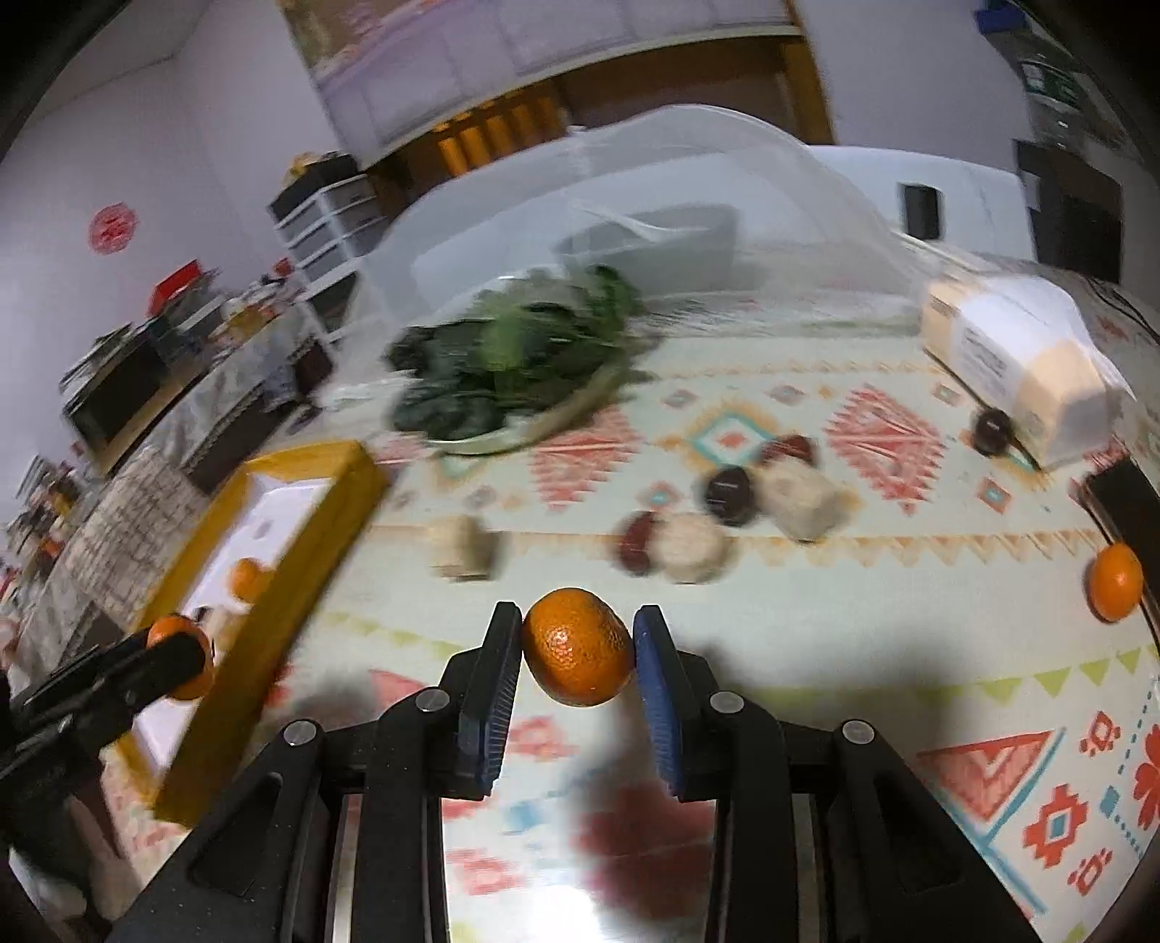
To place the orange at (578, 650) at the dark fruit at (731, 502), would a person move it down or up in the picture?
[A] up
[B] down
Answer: A
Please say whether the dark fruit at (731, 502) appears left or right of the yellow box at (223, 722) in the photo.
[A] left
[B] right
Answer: B
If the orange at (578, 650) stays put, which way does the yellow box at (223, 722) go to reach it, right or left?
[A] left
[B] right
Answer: B
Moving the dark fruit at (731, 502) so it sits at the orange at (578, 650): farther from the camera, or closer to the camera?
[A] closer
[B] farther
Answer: A
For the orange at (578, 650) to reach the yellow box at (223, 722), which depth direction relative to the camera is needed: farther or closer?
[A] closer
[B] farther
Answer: B
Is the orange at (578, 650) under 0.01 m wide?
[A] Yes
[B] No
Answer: B
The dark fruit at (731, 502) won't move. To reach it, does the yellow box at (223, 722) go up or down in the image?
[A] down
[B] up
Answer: B
